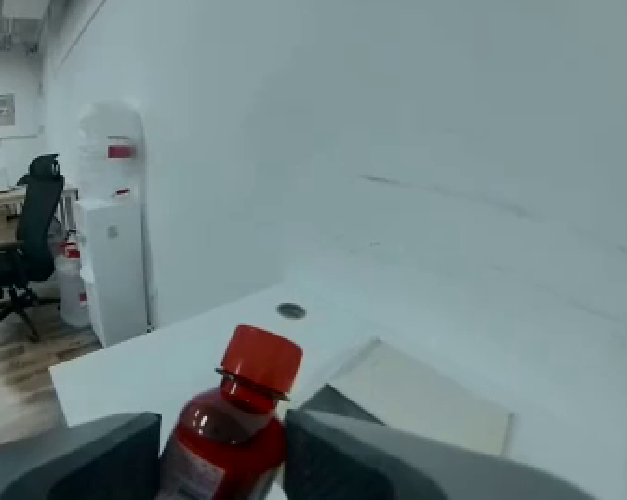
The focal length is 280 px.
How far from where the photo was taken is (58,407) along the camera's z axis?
2.463 feet

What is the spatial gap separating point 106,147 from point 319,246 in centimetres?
101.7

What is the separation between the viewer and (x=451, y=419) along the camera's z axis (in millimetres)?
311

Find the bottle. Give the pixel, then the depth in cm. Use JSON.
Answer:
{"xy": [209, 480], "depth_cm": 7.2}

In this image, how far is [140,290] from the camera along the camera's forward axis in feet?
4.047

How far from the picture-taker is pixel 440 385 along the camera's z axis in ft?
1.197

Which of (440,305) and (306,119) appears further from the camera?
(306,119)

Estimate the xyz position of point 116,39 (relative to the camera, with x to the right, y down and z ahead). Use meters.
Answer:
(-0.941, -1.174, 1.080)

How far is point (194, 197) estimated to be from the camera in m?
0.916

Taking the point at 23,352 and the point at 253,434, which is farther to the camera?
the point at 23,352

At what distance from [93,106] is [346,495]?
139.5 centimetres

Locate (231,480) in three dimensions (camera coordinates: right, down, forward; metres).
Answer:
(-0.023, 0.078, 0.074)

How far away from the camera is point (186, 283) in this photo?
1036 mm

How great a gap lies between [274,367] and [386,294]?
0.543 m

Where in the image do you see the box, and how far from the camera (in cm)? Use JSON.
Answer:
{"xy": [406, 396], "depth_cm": 33.7}

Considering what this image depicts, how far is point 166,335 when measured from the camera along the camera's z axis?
1.456 feet

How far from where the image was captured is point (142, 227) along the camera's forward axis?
45.93 inches

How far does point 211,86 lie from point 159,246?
2.333ft

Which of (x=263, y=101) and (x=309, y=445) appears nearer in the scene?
(x=309, y=445)
